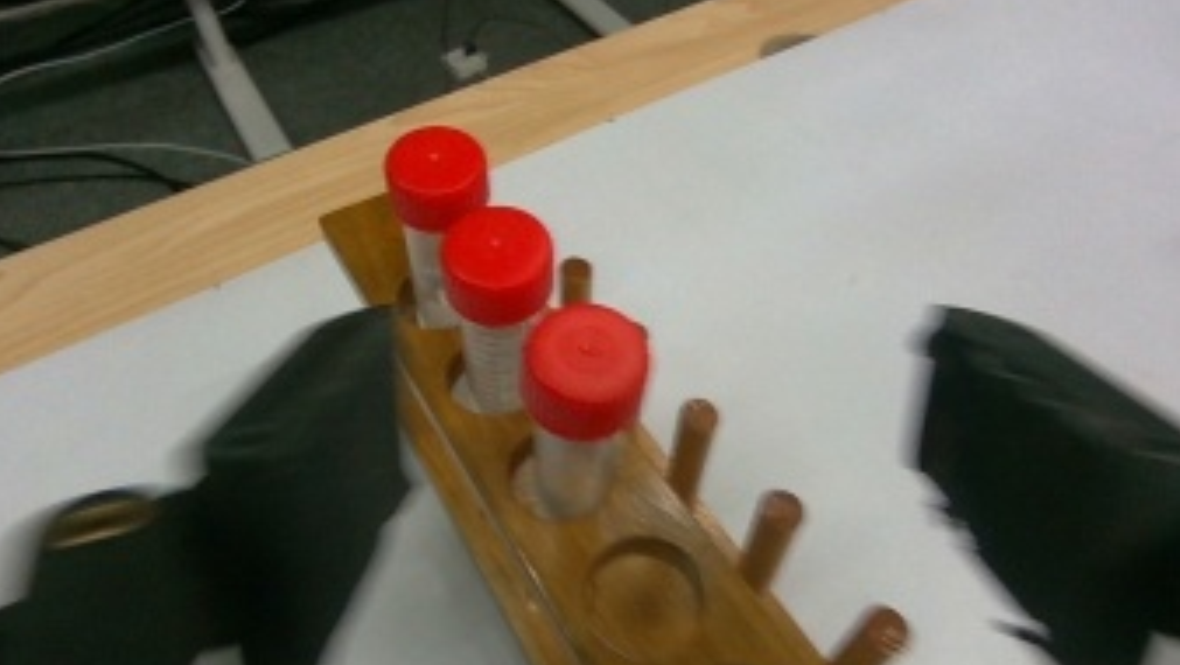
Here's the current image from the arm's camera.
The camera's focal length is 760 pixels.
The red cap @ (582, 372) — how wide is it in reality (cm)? 1.9 centimetres
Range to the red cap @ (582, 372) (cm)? 11.9 centimetres
